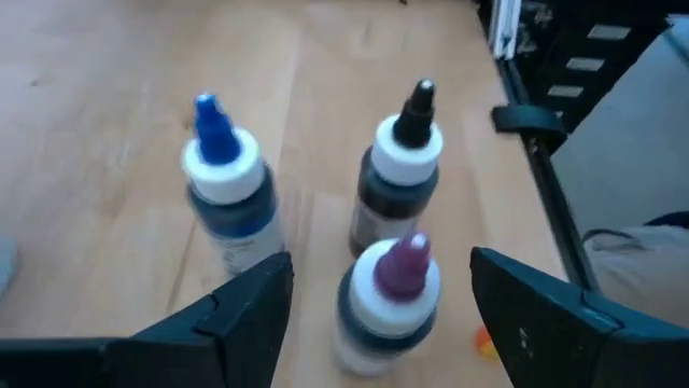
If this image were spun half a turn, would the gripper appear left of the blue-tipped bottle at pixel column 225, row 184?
yes
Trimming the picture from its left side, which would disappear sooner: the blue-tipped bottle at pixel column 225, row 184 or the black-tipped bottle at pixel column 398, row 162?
the blue-tipped bottle
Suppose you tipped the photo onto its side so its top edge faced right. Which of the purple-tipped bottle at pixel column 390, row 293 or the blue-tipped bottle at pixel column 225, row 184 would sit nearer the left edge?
the purple-tipped bottle
